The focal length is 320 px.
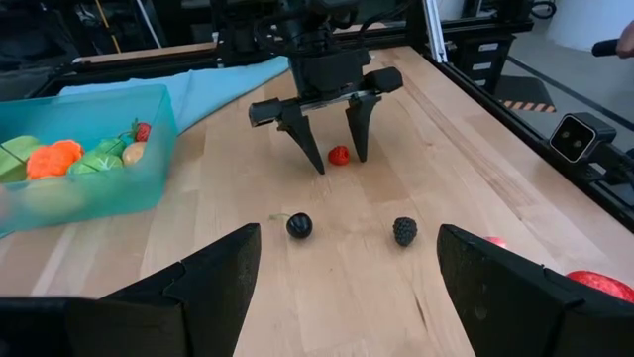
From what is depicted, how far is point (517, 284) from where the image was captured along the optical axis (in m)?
0.068

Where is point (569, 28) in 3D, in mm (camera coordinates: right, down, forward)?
(2078, -1278, 2645)

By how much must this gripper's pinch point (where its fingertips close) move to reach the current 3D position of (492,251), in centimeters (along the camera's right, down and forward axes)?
(3.5, -0.1, -2.7)

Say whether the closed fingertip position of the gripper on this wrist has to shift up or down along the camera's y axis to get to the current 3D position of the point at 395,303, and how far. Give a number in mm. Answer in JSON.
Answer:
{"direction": "down", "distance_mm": 80}

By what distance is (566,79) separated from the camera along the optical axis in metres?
2.228

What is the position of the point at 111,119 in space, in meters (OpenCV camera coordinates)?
(-0.299, -0.089, 0.456)

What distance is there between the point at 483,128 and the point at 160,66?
23.35 inches

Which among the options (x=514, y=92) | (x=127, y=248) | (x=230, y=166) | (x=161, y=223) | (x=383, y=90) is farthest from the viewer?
(x=514, y=92)

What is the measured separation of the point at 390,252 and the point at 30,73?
372.8 cm

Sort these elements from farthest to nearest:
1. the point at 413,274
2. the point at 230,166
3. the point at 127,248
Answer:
the point at 230,166 > the point at 127,248 > the point at 413,274

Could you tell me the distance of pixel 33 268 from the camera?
0.998 ft

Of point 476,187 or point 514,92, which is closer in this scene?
point 476,187

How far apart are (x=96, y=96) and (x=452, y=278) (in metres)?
0.512

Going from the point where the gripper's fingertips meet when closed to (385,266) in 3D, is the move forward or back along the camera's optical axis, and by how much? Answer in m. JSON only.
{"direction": "forward", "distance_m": 0.177}

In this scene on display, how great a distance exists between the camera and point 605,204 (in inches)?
12.94

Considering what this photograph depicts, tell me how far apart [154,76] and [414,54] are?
1.717ft

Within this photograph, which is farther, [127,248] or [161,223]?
[161,223]

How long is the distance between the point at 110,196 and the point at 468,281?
0.357 meters

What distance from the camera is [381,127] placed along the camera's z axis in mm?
457

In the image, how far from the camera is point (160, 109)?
0.398 meters

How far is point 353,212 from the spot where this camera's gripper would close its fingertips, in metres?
0.230

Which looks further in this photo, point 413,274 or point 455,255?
point 413,274

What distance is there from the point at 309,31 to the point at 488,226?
0.274 meters

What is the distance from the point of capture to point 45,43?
7.420 feet

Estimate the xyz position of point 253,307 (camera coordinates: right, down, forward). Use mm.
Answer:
(-55, 105, 265)

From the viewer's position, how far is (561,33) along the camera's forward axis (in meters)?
2.703

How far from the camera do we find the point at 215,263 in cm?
7.4
